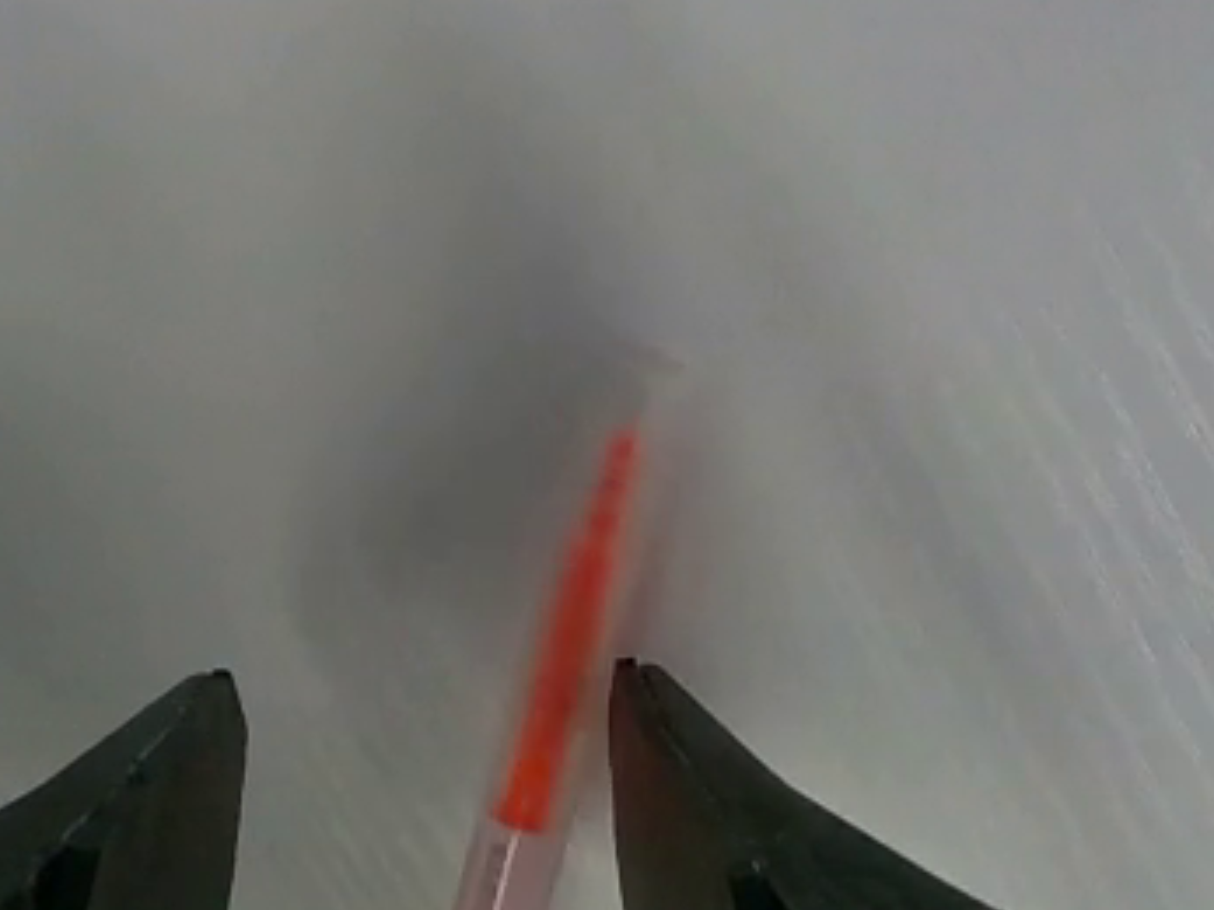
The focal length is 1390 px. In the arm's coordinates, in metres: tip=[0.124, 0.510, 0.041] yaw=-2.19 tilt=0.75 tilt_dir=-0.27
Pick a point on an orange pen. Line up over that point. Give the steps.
Orange pen: at (519, 789)
Where the gripper would land: (455, 668)
Gap right in the picture ≈ 0.007 m
Gap up in the picture ≈ -0.013 m
Picture right, in the arm's axes = (cos(yaw), sin(yaw)) = (cos(-2.19), sin(-2.19)) = (-0.580, -0.814)
Picture up, in the arm's axes = (-sin(yaw), cos(yaw)) = (0.814, -0.580)
Move = gap right * picture right + gap up * picture up = 0.007 * (-0.580, -0.814) + (-0.013) * (0.814, -0.580) = (-0.015, 0.002) m
Goal = tip + move = (0.124, 0.510) + (-0.015, 0.002) = (0.109, 0.512) m
Distance to move = sqrt((-0.015)^2 + 0.002^2) = 0.015 m
Lined up to begin with (within 0.02 m)? 0.015 < 0.02, so yes
